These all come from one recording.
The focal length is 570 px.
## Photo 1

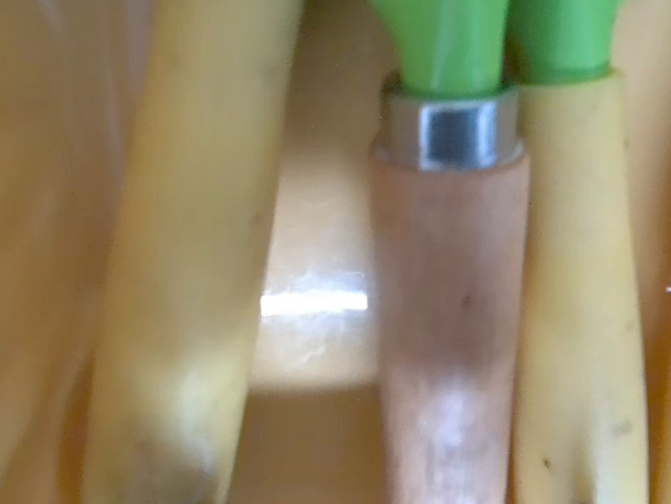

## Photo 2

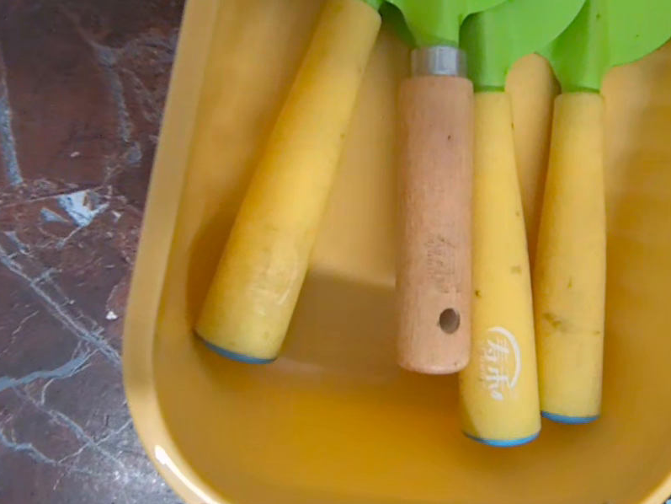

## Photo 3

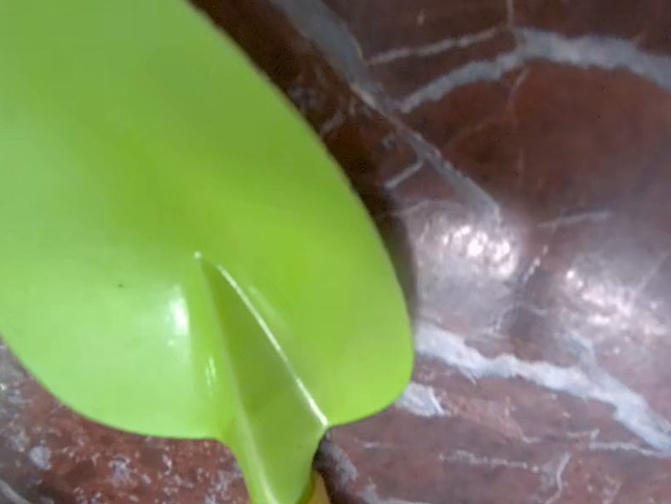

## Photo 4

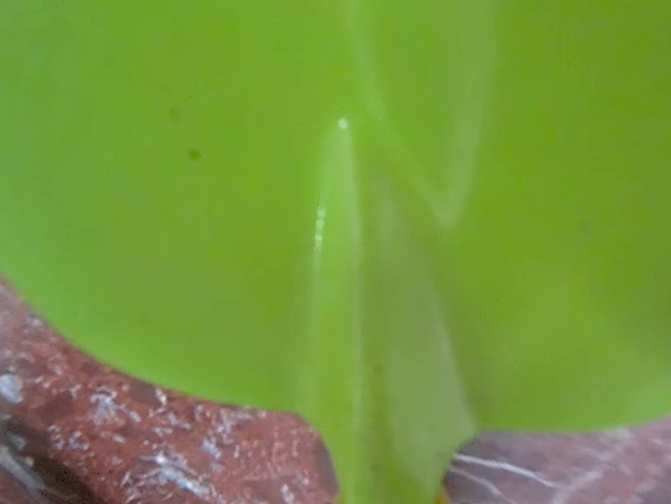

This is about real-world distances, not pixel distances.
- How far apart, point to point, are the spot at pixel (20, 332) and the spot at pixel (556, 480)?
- About 0.108 m.
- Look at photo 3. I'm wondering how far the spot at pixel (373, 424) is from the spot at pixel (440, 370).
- About 0.021 m.
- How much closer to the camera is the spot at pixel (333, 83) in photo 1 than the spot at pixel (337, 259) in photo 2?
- 0.104 m.
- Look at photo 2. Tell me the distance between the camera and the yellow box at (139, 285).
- About 0.119 m.
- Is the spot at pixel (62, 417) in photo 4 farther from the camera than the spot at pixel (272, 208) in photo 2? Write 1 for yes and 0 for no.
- 0
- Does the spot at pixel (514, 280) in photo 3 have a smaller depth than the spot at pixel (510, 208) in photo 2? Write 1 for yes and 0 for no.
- 1
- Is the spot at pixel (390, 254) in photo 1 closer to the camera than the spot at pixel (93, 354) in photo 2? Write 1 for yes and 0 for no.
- 1
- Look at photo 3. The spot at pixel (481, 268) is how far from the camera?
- About 0.093 m.
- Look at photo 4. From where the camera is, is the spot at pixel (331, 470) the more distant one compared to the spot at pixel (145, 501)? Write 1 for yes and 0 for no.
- 0
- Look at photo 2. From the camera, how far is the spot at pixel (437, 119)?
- About 0.158 m.
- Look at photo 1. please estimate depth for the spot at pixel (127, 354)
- About 0.086 m.
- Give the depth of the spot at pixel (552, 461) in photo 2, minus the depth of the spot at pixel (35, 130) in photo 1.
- 0.094 m.
